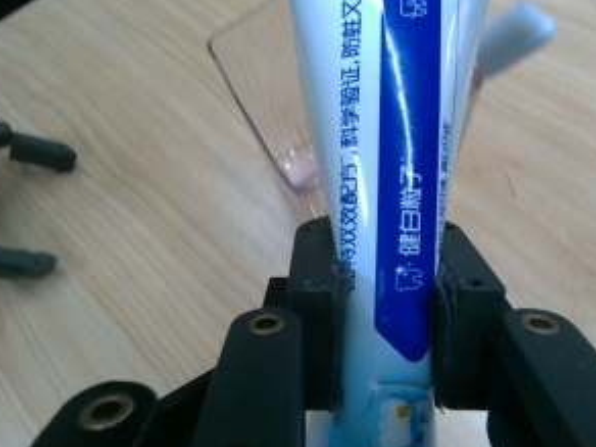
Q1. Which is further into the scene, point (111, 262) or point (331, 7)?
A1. point (111, 262)

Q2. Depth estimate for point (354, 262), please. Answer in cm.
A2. 8.0

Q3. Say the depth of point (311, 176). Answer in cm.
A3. 30.3

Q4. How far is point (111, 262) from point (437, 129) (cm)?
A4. 27.8

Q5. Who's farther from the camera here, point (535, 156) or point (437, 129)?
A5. point (535, 156)

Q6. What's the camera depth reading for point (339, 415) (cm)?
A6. 8.3

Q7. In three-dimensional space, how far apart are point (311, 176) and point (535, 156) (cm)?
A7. 14.9

